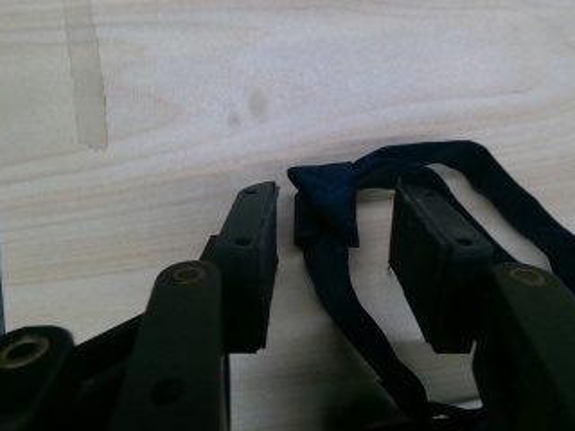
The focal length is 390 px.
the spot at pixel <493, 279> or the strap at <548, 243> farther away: the strap at <548, 243>
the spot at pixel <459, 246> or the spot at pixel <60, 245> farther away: the spot at pixel <60, 245>
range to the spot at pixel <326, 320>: 12.1 centimetres
